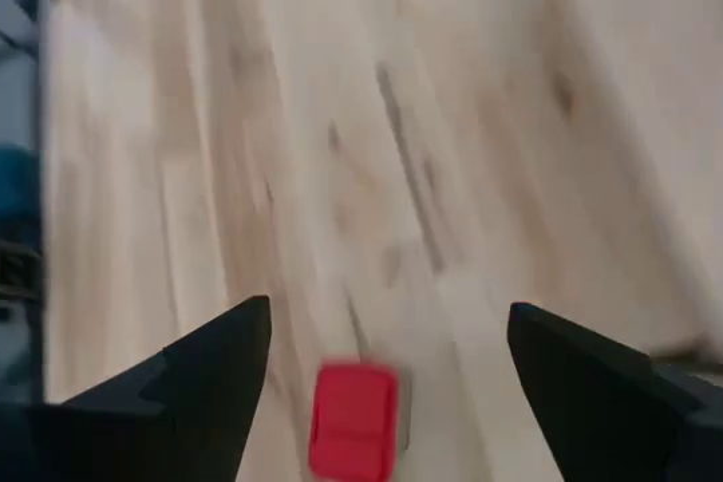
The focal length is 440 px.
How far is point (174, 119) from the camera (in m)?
0.437
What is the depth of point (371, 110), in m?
0.382
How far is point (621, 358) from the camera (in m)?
0.075
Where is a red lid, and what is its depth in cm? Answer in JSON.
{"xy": [354, 426], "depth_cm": 24.1}
